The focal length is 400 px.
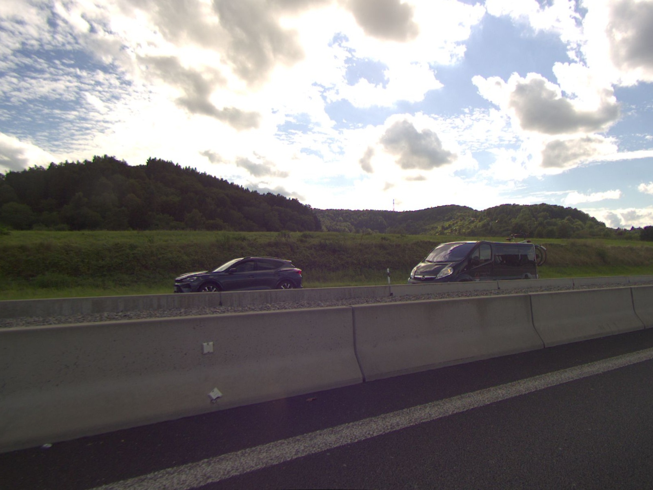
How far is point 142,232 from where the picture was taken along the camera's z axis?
27649mm

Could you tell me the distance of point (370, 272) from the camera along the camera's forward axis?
2789 cm

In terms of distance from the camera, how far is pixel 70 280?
19146 mm

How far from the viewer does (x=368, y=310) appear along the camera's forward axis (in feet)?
15.8

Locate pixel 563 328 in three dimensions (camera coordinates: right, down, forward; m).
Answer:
(4.02, 1.36, 6.82)

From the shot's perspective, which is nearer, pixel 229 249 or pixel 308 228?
pixel 229 249

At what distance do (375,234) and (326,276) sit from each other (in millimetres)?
22431

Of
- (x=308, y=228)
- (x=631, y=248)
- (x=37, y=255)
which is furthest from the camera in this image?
(x=631, y=248)

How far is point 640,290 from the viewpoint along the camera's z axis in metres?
8.63

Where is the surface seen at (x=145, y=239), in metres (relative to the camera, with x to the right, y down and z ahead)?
(-11.16, -0.30, 24.72)

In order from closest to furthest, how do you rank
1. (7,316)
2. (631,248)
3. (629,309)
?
(7,316)
(629,309)
(631,248)

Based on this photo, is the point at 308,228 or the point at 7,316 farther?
the point at 308,228

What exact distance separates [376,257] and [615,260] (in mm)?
36316

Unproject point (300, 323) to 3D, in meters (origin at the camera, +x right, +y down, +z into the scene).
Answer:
(-0.27, 0.81, 4.33)

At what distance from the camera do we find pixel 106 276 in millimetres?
20137

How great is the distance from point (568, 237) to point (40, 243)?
52929mm

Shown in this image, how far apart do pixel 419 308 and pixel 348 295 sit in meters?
2.41

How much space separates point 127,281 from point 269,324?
18544mm

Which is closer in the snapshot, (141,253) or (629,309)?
(629,309)

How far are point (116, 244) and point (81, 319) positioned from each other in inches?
775

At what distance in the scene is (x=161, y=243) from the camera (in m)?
23.6

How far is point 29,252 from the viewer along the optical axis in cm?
1958

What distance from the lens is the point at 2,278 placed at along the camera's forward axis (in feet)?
59.3
